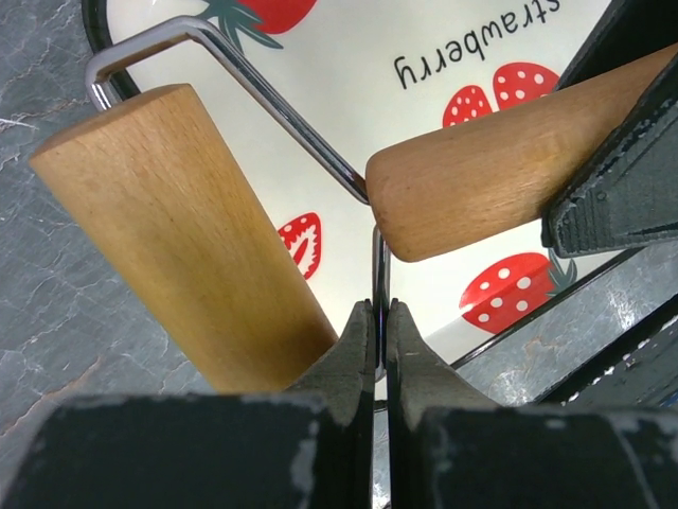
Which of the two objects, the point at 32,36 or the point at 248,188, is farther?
the point at 32,36

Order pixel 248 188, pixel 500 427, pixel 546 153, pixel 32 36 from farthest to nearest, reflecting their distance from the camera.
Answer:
1. pixel 32 36
2. pixel 248 188
3. pixel 546 153
4. pixel 500 427

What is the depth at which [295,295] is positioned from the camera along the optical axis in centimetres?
12.8

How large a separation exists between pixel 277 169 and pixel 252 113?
2.9 centimetres

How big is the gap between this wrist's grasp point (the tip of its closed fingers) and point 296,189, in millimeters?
117

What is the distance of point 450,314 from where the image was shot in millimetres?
276

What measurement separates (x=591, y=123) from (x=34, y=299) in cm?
25.3

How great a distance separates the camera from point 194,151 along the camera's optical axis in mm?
107

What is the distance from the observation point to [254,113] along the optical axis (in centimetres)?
23.6

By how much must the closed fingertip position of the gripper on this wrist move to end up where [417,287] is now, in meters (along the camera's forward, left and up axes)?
(0.121, -0.032, -0.001)

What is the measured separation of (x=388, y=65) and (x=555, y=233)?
0.180 meters

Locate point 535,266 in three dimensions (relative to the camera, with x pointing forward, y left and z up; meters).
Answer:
(0.281, -0.126, -0.008)

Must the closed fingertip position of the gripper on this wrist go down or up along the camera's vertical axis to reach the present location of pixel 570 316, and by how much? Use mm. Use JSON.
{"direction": "down", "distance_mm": 23}

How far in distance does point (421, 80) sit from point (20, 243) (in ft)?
0.702

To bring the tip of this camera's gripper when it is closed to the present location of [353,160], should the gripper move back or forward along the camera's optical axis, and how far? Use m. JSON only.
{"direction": "forward", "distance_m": 0.100}

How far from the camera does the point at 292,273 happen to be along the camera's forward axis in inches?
5.07

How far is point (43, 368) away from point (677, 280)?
0.401 meters

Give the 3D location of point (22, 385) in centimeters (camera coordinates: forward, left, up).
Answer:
(24.5, 15.6, -6.5)

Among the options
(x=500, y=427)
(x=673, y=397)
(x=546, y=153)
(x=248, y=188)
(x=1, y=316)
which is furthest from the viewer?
(x=673, y=397)

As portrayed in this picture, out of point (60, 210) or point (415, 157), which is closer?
point (415, 157)

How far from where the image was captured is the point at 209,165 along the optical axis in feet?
0.361

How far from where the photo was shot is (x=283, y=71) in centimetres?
23.4

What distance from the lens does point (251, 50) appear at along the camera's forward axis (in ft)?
0.754

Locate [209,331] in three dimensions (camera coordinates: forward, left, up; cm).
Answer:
(12.1, 3.3, -2.0)

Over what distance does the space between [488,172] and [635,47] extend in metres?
0.050

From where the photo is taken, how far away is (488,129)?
9.6 centimetres
